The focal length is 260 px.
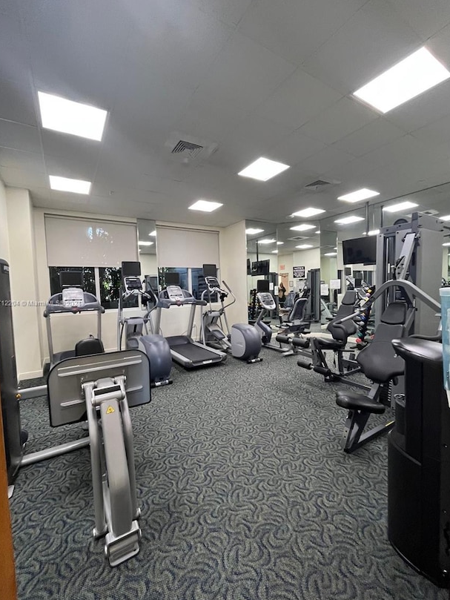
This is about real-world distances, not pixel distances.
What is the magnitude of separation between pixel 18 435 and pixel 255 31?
12.1 ft

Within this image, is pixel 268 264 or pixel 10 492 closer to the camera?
pixel 10 492

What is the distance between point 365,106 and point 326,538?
150 inches

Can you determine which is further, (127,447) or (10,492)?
(10,492)

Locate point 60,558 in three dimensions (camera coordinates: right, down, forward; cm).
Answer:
(-91, 142, 142)

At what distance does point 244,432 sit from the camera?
8.65ft

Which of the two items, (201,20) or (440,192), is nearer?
(201,20)

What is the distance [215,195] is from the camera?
17.4 ft

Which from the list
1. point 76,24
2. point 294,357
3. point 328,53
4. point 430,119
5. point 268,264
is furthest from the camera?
point 268,264

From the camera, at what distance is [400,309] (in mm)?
2882

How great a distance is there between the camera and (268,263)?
819 cm

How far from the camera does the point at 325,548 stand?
145 centimetres

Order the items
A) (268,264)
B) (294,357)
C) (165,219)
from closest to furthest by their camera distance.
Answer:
1. (294,357)
2. (165,219)
3. (268,264)

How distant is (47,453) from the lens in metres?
2.23

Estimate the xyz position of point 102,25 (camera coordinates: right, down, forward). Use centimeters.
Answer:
(-87, -195, 190)

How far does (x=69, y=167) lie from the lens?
389 cm

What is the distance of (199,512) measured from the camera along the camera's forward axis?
1692 mm

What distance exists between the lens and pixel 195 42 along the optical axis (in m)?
2.07

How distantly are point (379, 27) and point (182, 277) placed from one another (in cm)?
606

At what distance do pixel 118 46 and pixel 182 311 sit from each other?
18.2 feet

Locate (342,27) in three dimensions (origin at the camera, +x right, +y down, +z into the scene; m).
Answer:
(0.87, -2.02, 2.00)

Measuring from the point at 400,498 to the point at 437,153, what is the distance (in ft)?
15.1

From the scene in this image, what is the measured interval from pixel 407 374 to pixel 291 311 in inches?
187
